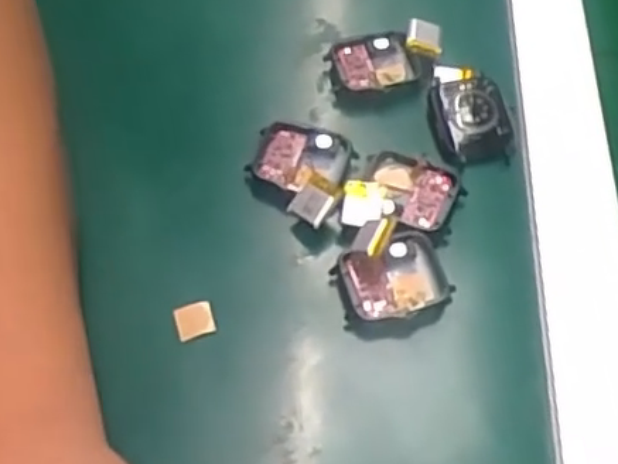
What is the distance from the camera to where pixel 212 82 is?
430mm

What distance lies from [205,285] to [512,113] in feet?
0.55

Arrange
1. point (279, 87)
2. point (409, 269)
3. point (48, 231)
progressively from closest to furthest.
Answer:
point (48, 231), point (409, 269), point (279, 87)

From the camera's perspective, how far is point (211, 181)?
1.296 feet

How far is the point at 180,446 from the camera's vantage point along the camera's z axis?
13.07 inches

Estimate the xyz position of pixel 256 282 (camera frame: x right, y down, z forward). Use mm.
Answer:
(-23, 22, 367)

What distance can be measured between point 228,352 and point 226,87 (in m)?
0.15

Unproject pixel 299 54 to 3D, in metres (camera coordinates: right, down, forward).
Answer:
(-0.005, -0.094, 0.432)

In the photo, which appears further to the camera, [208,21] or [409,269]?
[208,21]

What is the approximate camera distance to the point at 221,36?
1.468 feet

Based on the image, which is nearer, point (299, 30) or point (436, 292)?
point (436, 292)

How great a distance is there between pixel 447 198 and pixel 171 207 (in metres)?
0.13

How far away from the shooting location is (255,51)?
1.433 feet

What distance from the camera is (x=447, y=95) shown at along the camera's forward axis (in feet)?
1.32

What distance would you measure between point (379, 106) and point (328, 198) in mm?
81

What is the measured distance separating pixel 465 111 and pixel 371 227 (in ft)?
0.28

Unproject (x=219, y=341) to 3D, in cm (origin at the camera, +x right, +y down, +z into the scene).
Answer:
(-3.8, 4.6, 35.4)

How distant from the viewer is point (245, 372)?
348 millimetres

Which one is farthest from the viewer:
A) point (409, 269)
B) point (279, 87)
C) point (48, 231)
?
point (279, 87)

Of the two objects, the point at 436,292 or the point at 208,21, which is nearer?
the point at 436,292

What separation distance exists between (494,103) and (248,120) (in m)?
0.12

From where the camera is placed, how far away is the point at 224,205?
1.277ft

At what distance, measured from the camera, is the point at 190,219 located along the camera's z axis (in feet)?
1.27
